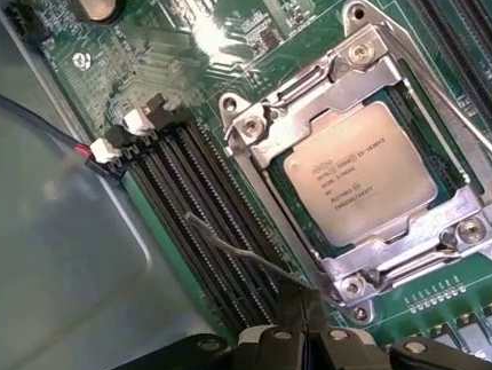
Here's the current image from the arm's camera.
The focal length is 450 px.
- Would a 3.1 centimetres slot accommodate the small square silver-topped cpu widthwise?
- no
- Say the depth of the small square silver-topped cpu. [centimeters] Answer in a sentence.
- The camera is 15.6 centimetres from the small square silver-topped cpu.
